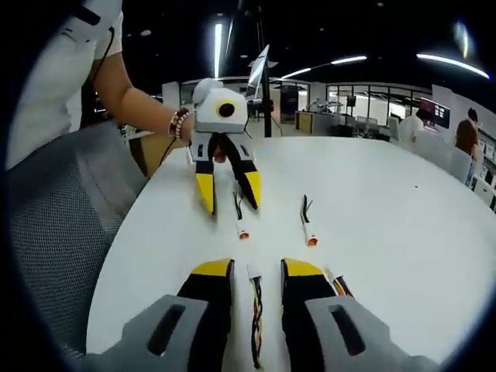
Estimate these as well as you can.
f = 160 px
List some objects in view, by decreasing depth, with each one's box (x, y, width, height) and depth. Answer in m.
1. gray mesh office chair: [355, 115, 13, 21], 3.904 m
2. gray mesh office chair: [367, 118, 13, 18], 3.646 m
3. beaded bracelet: [168, 108, 22, 32], 0.257 m
4. white connector with wires: [232, 191, 18, 48], 0.169 m
5. white connector with wires: [300, 195, 19, 51], 0.151 m

